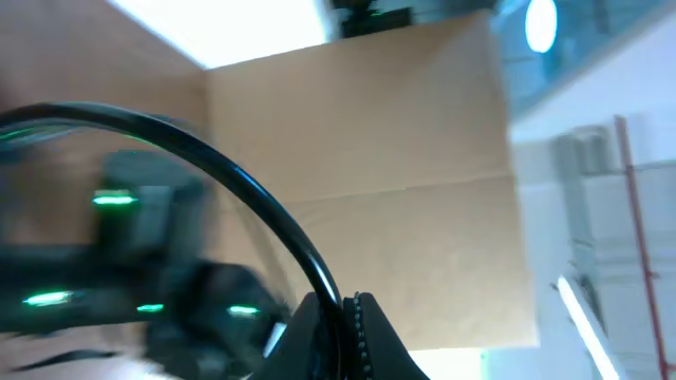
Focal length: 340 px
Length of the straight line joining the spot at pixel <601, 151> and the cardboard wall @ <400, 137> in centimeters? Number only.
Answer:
306.8
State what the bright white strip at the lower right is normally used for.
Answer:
It looks like a light fixture, which is normally used to illuminate a room.
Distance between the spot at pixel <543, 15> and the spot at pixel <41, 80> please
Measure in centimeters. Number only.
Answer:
329.5
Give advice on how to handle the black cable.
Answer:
Move it gently without kinking it or pulling it tight, and keep it from snagging on nearby equipment.
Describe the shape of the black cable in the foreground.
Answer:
It bends in a smooth arch, rising from the bottom center and curving over to the left edge.
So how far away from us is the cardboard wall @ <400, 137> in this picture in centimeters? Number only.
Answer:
86.6
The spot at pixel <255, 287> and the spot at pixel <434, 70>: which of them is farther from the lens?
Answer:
spot at pixel <434, 70>
